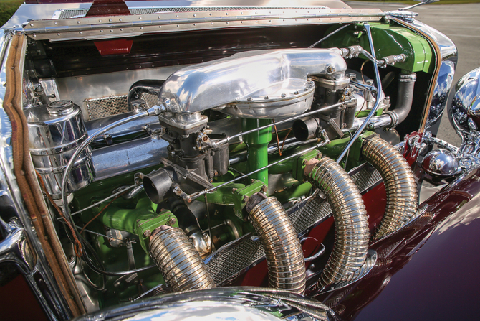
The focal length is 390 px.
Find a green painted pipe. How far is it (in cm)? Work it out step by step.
Location: (257, 146)
Edge pixels: (255, 119), (261, 181)
Size in the image = √((261 - 255)² + (181 - 119)²) = 62 px
Physical size ≈ 18.1 cm
Depth = focal length × physical size / size in the image = 390 × 18.1 / 62 = 113.9 cm
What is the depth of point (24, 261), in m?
0.684
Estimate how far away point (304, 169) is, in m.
1.170
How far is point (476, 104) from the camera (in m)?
1.469
